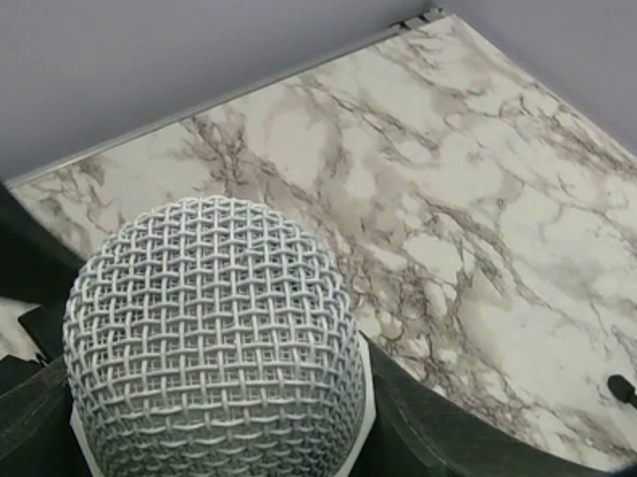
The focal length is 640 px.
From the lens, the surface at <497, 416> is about 19.5 inches away.
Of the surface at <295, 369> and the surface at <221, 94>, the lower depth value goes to the surface at <295, 369>.
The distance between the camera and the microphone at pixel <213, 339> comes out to 3.5 inches.
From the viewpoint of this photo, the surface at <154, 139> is 24.8 inches away.
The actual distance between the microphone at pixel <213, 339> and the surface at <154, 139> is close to 22.6 inches.
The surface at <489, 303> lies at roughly 21.9 inches from the camera.
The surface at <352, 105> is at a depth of 26.9 inches.
